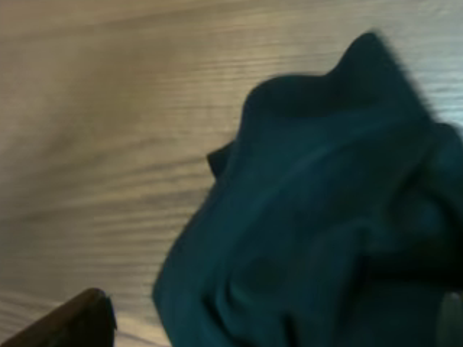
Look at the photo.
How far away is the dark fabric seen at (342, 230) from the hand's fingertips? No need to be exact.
The gap from the gripper tips to the dark fabric seen at (342, 230) is around 6 inches.

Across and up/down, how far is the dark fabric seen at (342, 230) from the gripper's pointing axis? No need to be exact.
The sideways and vertical offset from the gripper's axis to the dark fabric seen at (342, 230) is 1 inch right and 3 inches down.

